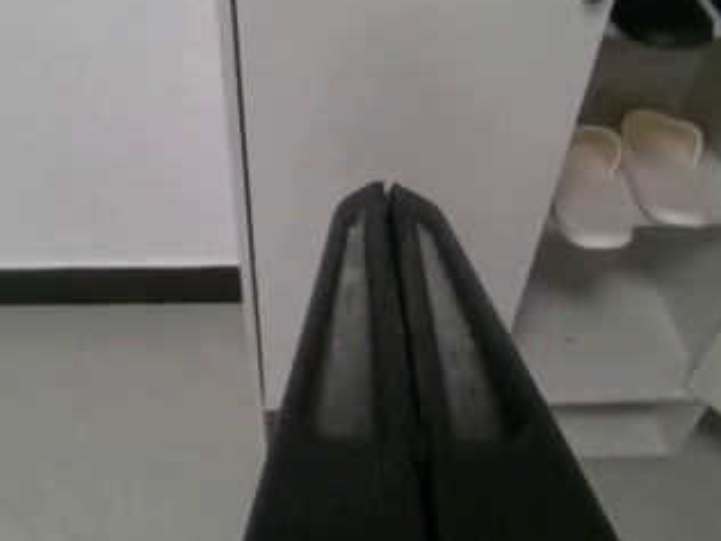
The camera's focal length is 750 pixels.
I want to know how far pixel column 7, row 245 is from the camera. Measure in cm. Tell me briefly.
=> Close to 97.8 cm.
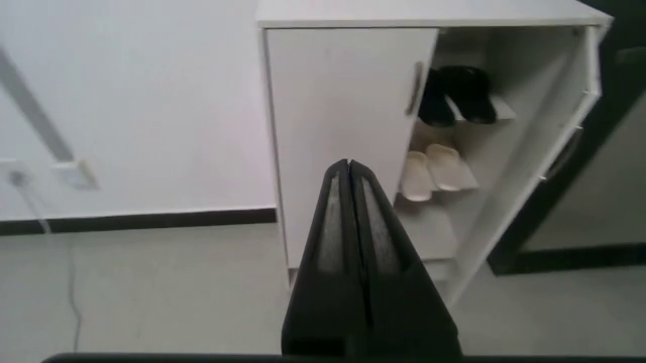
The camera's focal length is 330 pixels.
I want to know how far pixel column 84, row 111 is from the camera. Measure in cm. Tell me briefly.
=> Close to 80.9 cm.
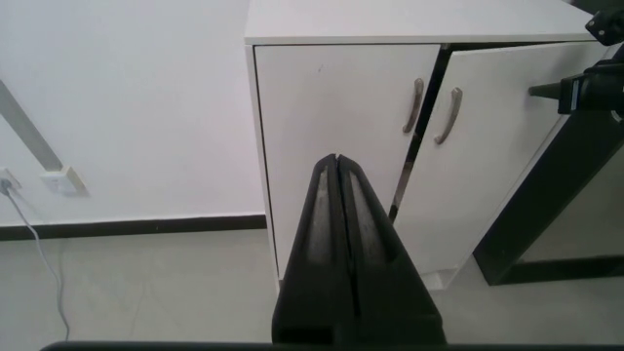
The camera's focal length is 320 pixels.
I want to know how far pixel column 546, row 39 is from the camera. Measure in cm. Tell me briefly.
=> Close to 42.7 cm.
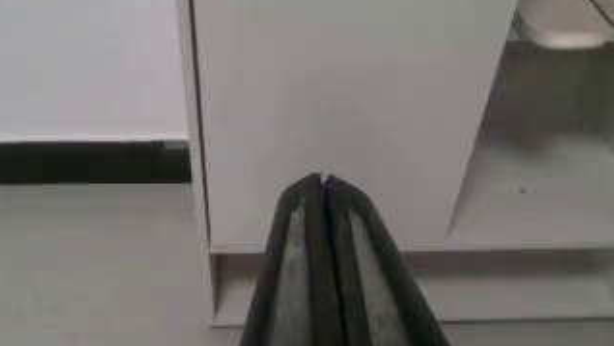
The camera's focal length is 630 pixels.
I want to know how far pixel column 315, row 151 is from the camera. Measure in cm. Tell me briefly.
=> Close to 57.1 cm.
